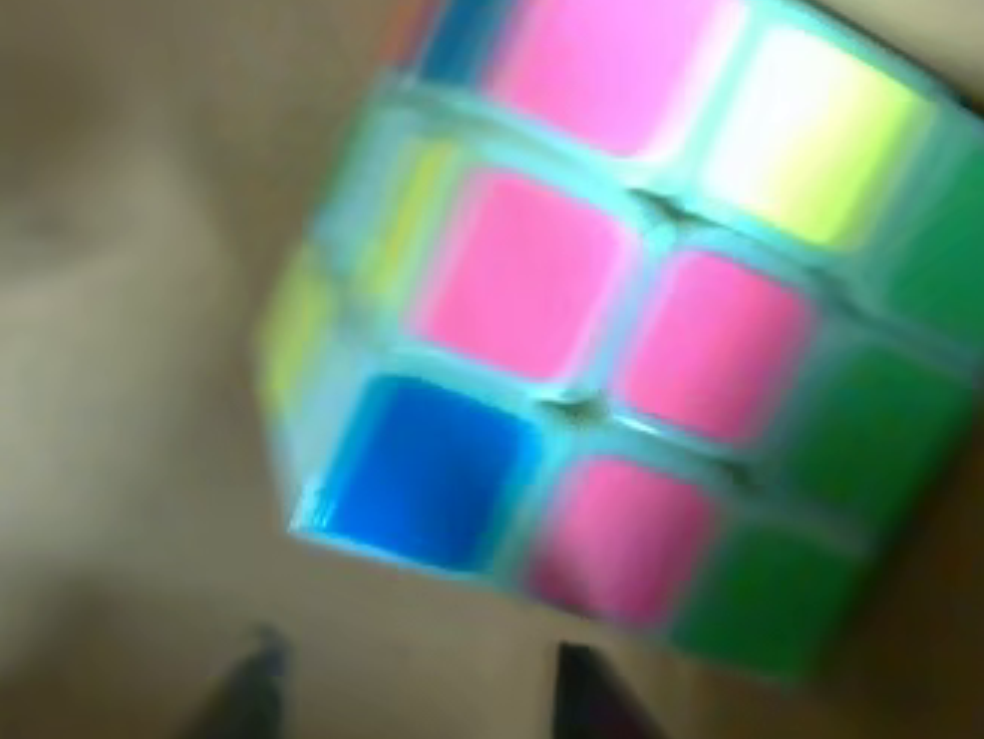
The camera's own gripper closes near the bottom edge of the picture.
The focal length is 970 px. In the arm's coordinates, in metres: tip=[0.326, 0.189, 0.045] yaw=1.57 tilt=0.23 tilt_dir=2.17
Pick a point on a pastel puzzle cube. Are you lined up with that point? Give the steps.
Pastel puzzle cube: at (566, 381)
Where the gripper would land: (321, 478)
Error right in the picture ≈ 0.016 m
Error up in the picture ≈ 0.032 m
Picture right, in the arm's axes = (cos(yaw), sin(yaw)) = (cos(1.57), sin(1.57)) = (0.001, 1.000)
Picture up, in the arm's axes = (-sin(yaw), cos(yaw)) = (-1.000, 0.001)
Move = error right × picture right + error up × picture up = 0.016 × (0.001, 1.000) + 0.032 × (-1.000, 0.001) = (-0.032, 0.016) m
Target = tip + move = (0.326, 0.189) + (-0.032, 0.016) = (0.294, 0.205) m
Length of the move = √((-0.032)² + 0.016²) = 0.036 m
Lined up (within 0.02 m)? 0.036 ≥ 0.02, so no
